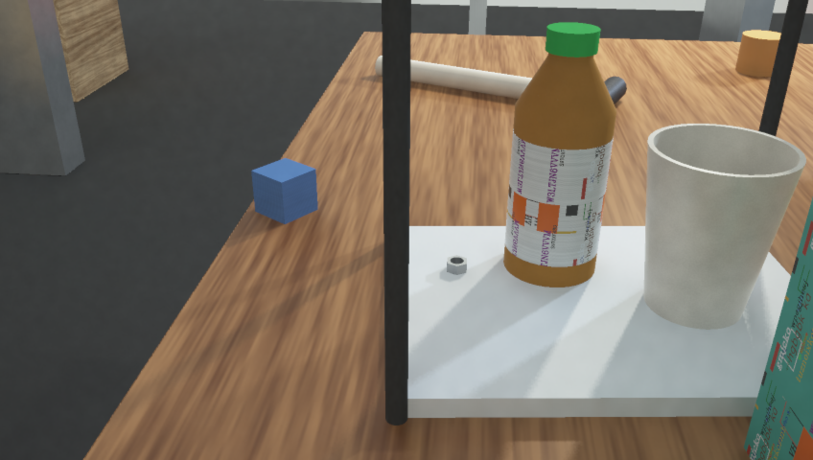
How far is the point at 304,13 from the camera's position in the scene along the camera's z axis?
4636mm

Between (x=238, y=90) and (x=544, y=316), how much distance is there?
2951 millimetres

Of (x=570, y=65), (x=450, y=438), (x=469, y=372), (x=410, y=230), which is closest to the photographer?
(x=450, y=438)

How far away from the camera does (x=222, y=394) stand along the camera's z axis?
1.319 feet

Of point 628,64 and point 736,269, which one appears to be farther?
point 628,64

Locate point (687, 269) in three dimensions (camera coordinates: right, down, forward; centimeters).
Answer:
(15.6, 2.2, 41.9)

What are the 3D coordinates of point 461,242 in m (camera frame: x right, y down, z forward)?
(0.038, 0.009, 0.529)

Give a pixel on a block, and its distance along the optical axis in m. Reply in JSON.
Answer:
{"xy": [285, 190], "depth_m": 0.569}

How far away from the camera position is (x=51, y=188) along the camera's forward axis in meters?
2.307

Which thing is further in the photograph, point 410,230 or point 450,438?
point 410,230

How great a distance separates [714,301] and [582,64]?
15.2cm

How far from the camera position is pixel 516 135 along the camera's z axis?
0.455m

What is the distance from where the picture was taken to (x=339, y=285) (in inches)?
19.74

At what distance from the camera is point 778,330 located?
33.5 cm

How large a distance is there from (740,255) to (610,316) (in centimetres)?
8.1

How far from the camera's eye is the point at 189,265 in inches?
74.52

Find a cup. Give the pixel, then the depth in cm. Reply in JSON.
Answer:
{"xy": [712, 218], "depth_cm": 39.6}

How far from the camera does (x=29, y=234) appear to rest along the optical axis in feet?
6.689

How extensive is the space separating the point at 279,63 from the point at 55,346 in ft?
7.440
